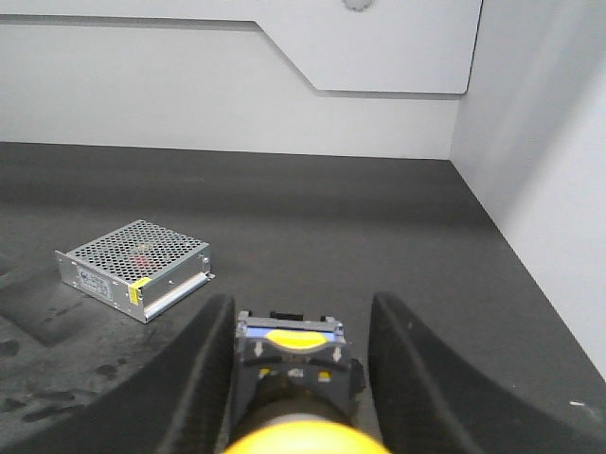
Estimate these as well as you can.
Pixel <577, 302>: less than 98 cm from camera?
Yes.
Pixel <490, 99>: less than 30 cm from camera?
No.
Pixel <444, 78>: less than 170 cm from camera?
Yes.
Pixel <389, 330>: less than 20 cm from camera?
Yes.
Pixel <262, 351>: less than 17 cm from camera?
Yes.
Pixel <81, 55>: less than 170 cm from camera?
Yes.
